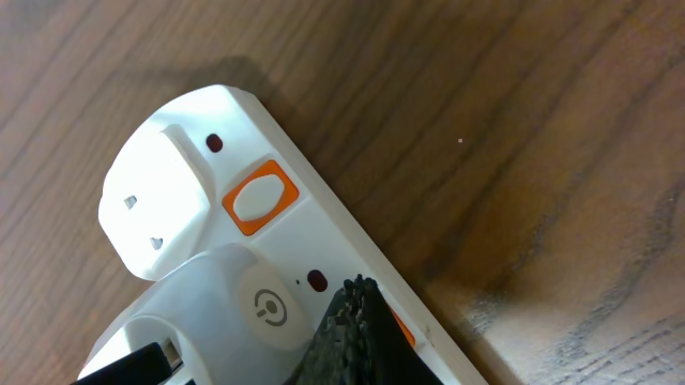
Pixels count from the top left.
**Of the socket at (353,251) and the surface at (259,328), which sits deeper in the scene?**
the socket at (353,251)

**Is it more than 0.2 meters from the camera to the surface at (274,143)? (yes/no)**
no

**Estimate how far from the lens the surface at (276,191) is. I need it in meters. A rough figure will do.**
0.11 meters

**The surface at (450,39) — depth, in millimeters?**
105 millimeters

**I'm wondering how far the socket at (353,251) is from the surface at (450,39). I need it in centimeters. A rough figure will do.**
7 centimeters

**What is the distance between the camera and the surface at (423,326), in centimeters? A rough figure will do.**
10 centimeters

